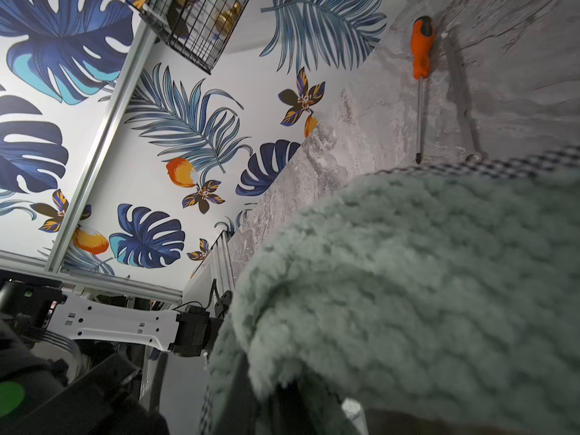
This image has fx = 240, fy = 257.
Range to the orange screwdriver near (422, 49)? 0.421m
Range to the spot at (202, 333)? 0.481m
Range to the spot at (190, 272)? 0.823m
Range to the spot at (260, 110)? 0.589m
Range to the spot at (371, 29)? 0.576m
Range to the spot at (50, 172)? 0.504m
